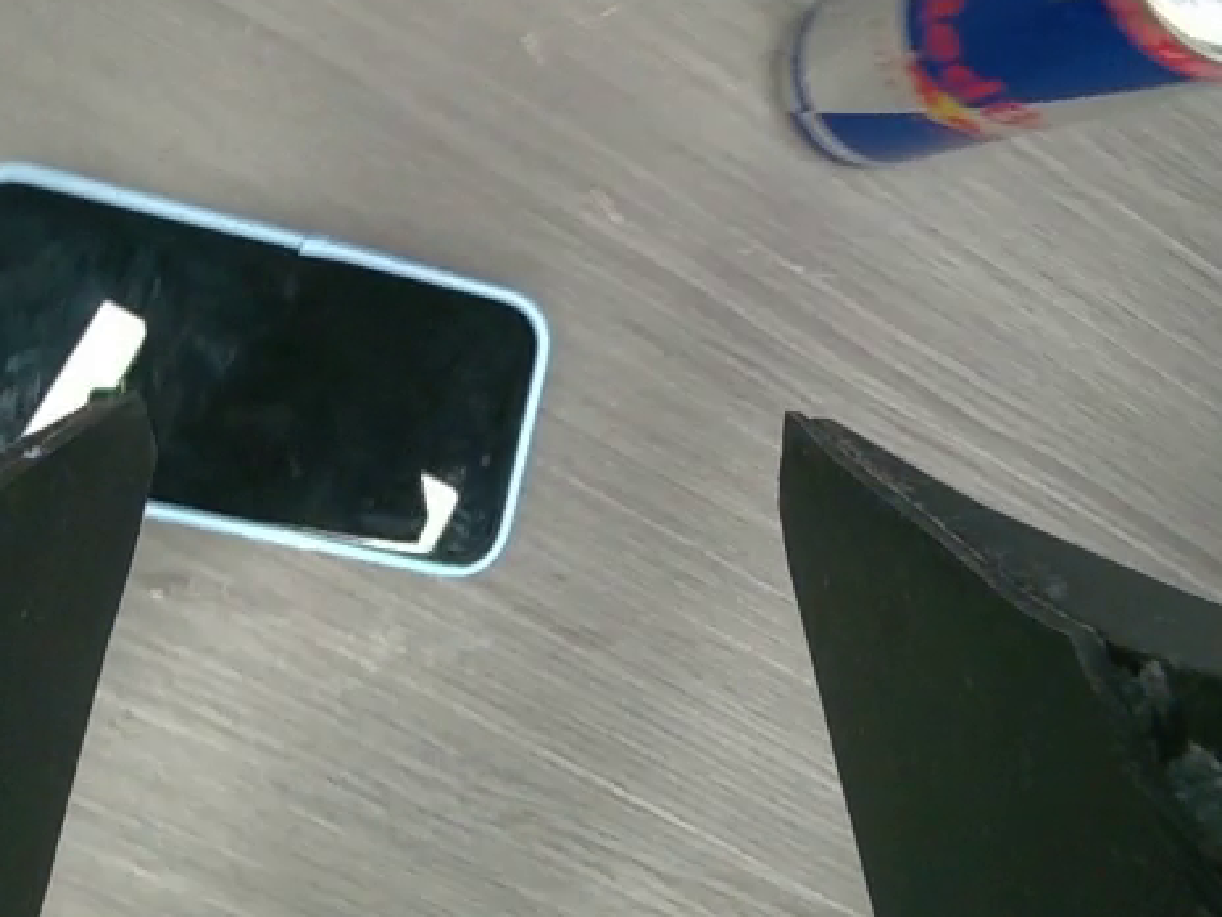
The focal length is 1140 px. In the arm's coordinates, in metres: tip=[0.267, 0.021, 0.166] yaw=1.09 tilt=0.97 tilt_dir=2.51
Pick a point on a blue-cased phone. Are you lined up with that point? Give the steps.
Blue-cased phone: at (467, 428)
Going straight down, the gripper lands at: (344, 407)
Offset right in the picture ≈ 0.032 m
Offset up in the picture ≈ -0.006 m
Picture right, in the arm's axes = (cos(yaw), sin(yaw)) = (cos(1.09), sin(1.09)) = (0.462, 0.887)
Picture up, in the arm's axes = (-sin(yaw), cos(yaw)) = (-0.887, 0.462)
Move = offset right × picture right + offset up × picture up = 0.032 × (0.462, 0.887) + (-0.006) × (-0.887, 0.462) = (0.020, 0.026) m
New position = tip + move = (0.267, 0.021) + (0.020, 0.026) = (0.287, 0.047) m
Length of the move = √(0.020² + 0.026²) = 0.033 m
Lined up (within 0.02 m)? 0.033 ≥ 0.02, so no
